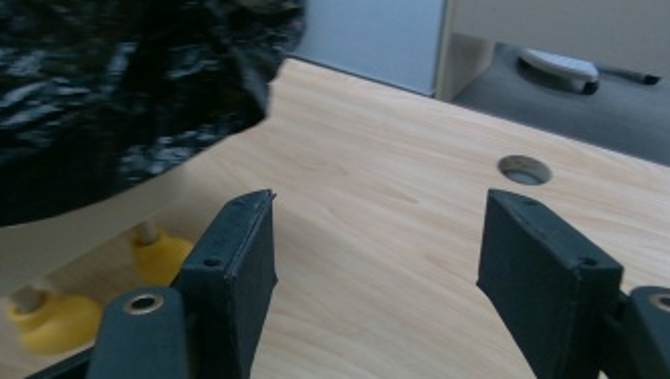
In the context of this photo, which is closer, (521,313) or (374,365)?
(521,313)

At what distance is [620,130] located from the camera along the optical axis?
5.237ft

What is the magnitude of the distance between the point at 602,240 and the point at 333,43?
64.83 inches

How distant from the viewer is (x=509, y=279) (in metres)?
0.09

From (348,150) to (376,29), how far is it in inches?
54.13

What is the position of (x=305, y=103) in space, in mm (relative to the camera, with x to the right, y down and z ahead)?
(-34, -101, 519)

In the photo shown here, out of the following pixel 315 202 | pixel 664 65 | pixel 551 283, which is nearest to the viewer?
pixel 551 283

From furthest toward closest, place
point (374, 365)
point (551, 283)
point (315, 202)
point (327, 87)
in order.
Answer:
point (327, 87), point (315, 202), point (374, 365), point (551, 283)

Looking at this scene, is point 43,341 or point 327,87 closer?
point 43,341

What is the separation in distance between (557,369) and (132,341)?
6.8 centimetres

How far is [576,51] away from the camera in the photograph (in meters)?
1.32

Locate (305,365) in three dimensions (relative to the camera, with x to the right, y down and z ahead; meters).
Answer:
(-0.017, 0.105, 0.260)

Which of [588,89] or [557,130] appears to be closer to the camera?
[557,130]

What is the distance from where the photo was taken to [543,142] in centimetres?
45.1

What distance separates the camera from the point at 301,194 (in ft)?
1.27

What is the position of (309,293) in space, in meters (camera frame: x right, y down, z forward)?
(-0.017, 0.072, 0.301)

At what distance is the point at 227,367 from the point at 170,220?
0.31m

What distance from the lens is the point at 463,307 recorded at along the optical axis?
291mm

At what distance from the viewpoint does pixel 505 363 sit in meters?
0.26

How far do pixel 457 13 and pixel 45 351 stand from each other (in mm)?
1527

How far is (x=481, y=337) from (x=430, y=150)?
0.21 meters

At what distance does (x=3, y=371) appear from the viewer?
25.9 centimetres

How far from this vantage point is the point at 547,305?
7.6cm
